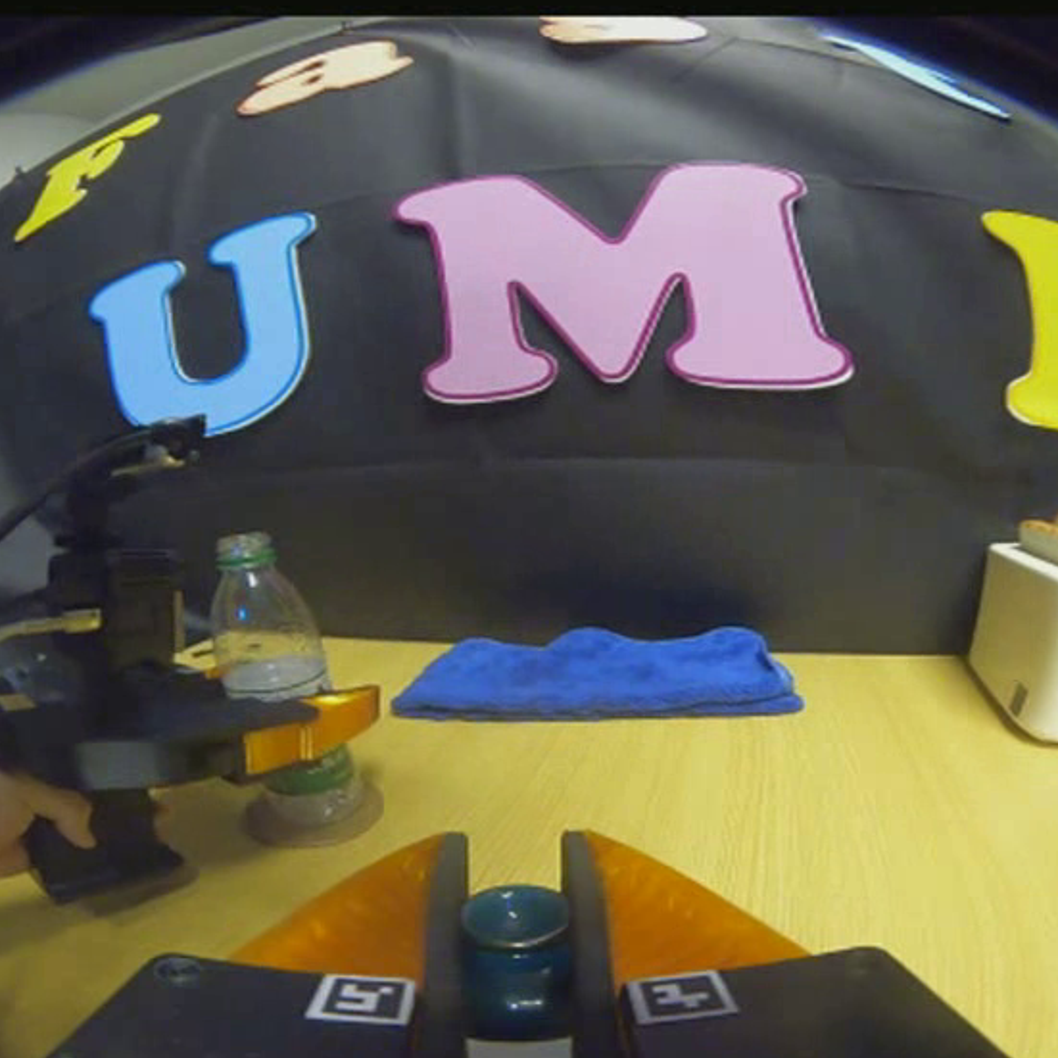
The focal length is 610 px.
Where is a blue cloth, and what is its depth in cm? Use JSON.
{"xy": [605, 674], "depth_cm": 56.8}
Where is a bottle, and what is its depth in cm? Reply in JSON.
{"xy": [271, 655], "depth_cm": 32.9}
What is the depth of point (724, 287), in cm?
45.0
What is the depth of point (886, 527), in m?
0.506
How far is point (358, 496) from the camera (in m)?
0.636
